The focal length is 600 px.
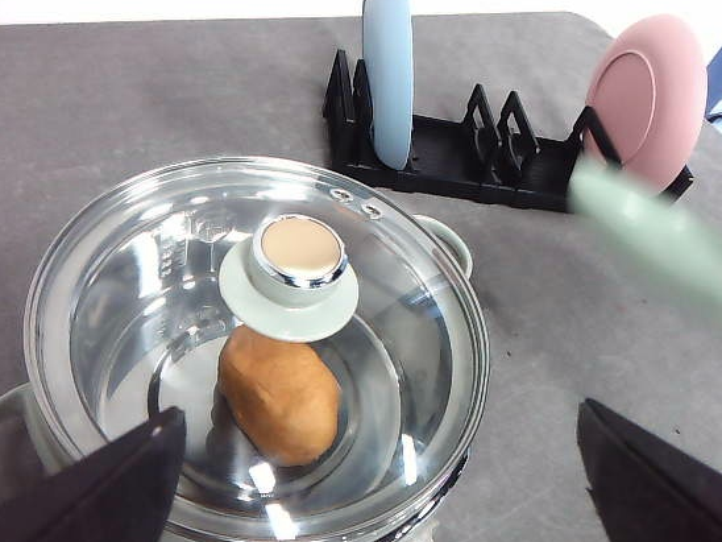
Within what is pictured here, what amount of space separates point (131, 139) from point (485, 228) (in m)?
0.367

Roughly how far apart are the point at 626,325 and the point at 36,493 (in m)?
0.604

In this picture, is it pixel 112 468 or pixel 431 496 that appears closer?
pixel 112 468

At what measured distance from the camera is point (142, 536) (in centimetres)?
10.6

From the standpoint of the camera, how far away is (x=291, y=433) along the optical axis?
0.344 metres

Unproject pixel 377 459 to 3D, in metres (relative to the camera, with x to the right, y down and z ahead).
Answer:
(0.011, 0.127, 0.402)

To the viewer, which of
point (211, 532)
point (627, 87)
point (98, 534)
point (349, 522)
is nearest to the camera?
point (98, 534)

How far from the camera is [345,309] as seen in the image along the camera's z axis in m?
0.306

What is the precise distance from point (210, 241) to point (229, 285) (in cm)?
11.4

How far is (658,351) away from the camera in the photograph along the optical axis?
59.1 cm

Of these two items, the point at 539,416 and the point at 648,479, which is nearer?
the point at 648,479

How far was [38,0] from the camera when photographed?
25.61 inches

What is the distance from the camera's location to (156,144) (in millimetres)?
593

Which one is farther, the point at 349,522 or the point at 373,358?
the point at 373,358

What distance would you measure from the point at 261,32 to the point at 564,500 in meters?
0.639

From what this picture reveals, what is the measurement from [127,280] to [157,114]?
31.2cm

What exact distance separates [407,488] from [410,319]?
0.133 metres

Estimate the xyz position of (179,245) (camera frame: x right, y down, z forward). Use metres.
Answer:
(-0.116, -0.016, 0.390)

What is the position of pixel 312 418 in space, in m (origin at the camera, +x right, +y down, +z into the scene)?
(-0.028, 0.085, 0.347)

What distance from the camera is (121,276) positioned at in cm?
35.9

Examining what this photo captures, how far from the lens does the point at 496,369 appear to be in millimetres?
523

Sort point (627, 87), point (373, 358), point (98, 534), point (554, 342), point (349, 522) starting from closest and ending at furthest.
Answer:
point (98, 534), point (349, 522), point (373, 358), point (554, 342), point (627, 87)

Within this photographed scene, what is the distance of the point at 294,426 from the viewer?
343 millimetres
